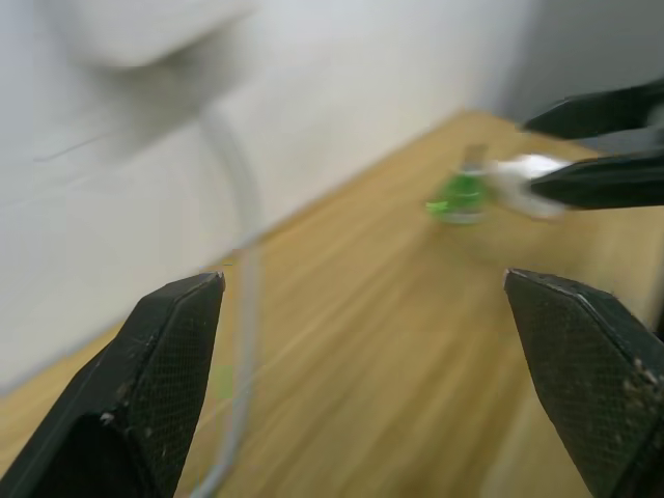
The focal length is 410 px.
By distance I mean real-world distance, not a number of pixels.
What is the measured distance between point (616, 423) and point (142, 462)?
7.4cm

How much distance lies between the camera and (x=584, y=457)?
0.234ft

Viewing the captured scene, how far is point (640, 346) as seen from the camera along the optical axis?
0.064 meters

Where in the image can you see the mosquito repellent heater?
[521, 171]

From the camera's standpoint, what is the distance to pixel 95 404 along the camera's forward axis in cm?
5.7

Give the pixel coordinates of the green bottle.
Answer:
(458, 195)

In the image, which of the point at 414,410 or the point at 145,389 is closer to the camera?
the point at 145,389

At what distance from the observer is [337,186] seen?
1.568ft

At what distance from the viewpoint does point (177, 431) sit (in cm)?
7.1

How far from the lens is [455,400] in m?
0.294

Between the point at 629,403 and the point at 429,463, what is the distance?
9.24 inches

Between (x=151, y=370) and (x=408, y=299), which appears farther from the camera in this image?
(x=408, y=299)

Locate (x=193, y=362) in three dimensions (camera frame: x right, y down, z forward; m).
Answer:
(-0.026, 0.023, 0.079)

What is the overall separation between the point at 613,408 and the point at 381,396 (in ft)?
0.804

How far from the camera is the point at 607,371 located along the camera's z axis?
0.066m

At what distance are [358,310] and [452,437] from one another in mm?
120

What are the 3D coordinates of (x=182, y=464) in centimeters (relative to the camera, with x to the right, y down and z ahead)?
(-2.6, 4.0, 7.3)

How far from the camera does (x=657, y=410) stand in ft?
0.187

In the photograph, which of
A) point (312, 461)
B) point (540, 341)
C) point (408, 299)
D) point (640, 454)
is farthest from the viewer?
point (408, 299)
